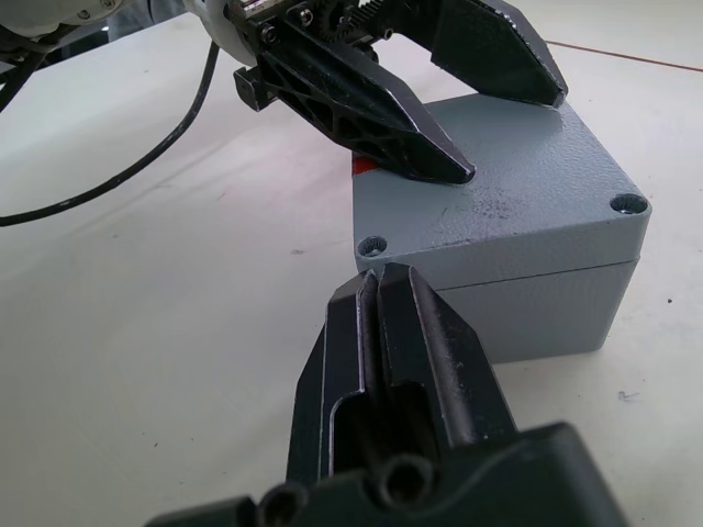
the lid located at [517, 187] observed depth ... 0.111 m
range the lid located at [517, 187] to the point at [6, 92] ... 0.256 m
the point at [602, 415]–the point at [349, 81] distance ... 0.123 m
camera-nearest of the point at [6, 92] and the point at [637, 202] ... the point at [637, 202]
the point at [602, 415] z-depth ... 0.127 m
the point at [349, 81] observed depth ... 0.123 m
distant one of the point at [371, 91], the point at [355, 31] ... the point at [355, 31]
